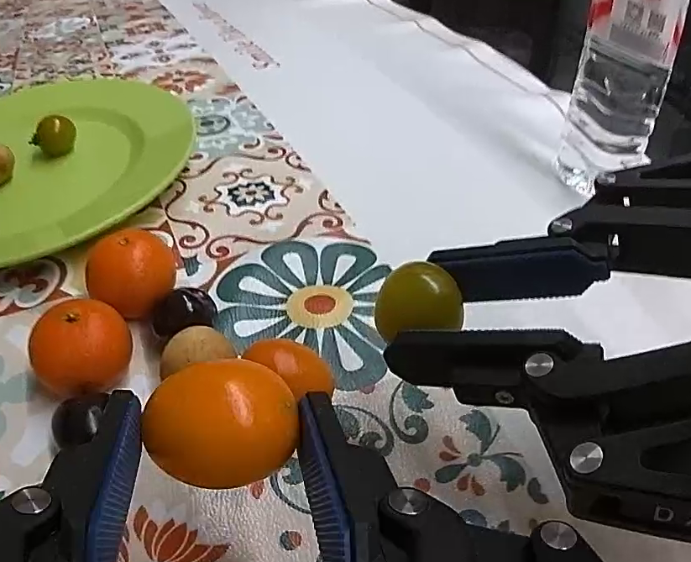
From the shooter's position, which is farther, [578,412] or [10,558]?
[578,412]

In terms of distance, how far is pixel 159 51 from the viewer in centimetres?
44.3

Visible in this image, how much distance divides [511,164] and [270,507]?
10.84 inches

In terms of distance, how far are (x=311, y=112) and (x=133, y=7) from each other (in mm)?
408

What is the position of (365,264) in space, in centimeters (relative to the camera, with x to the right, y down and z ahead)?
(1.0, -0.8, 25.1)

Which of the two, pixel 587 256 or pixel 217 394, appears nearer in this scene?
pixel 217 394

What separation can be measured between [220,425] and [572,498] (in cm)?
7.7

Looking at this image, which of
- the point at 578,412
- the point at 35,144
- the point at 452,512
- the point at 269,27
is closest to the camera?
the point at 452,512

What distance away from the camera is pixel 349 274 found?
24.5cm

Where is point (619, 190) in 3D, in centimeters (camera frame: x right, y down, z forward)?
(9.0, -2.8, 14.9)

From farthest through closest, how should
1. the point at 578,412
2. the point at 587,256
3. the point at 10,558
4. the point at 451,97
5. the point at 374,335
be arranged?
the point at 451,97, the point at 374,335, the point at 587,256, the point at 578,412, the point at 10,558

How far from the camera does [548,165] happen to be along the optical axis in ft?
1.144

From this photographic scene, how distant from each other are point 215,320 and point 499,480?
127 millimetres

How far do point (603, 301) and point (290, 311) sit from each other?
0.168 meters

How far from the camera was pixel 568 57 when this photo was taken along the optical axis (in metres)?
1.324

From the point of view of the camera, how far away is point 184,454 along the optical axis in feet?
0.347

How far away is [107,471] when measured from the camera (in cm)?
8.2

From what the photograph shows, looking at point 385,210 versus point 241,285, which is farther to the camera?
point 385,210

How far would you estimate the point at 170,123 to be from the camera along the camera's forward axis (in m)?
0.302

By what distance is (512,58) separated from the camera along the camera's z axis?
203.5 centimetres

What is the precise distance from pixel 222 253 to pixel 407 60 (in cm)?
31.9

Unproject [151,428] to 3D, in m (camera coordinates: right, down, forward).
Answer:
(-0.043, 0.034, 0.109)

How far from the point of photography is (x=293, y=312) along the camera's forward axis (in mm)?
223
